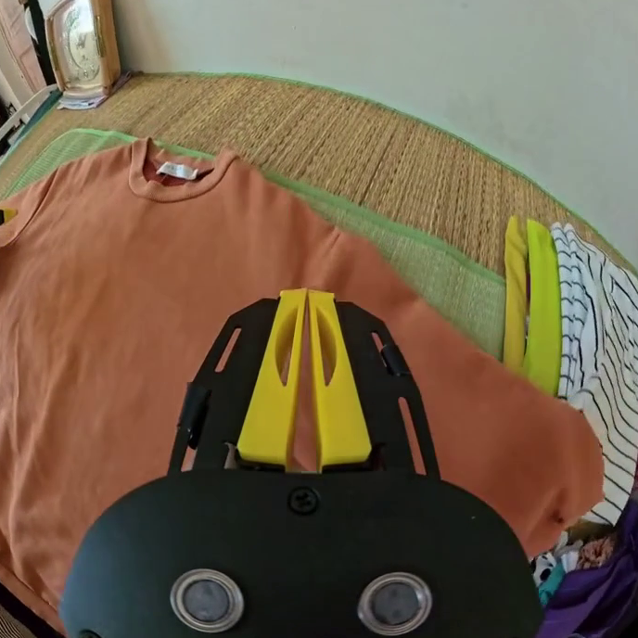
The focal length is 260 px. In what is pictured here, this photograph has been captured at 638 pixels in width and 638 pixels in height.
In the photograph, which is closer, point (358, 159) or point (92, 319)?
point (92, 319)

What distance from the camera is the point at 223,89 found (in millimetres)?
441

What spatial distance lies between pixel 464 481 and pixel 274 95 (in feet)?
2.47

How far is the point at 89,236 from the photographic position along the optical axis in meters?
0.32

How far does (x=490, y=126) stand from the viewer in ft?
1.25

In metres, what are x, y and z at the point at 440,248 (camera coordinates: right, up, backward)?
(0.177, 0.099, -0.347)

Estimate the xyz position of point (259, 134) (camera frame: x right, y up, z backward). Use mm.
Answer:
(-109, 342, -400)

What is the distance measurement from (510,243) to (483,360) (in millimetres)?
237

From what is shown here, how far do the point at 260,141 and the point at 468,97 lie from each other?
43.2cm

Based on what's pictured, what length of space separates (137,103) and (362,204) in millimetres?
683

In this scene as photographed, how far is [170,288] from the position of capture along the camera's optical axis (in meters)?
0.30

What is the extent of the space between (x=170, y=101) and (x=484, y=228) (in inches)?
29.96

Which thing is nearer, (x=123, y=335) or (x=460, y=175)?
(x=123, y=335)

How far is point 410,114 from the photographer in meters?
0.44

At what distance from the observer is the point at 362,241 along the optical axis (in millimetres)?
334

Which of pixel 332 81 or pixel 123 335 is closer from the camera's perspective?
pixel 123 335

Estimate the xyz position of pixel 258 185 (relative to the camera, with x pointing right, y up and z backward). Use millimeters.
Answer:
(-87, 192, -336)

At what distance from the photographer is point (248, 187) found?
337 millimetres

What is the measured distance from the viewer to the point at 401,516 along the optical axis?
0.04 meters

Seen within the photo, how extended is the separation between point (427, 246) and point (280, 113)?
394 millimetres

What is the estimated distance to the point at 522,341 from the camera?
307 mm
